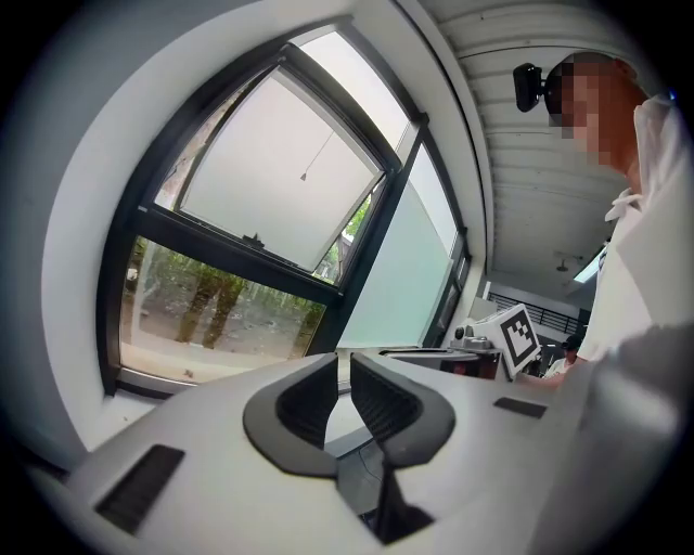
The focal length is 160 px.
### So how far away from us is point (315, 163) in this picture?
72.3 centimetres

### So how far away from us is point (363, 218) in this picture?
88.8 centimetres

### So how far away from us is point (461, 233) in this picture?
207.5 centimetres

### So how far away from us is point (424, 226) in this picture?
135.1 centimetres

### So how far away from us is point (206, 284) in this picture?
59.1 centimetres

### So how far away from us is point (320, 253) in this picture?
99.4 centimetres

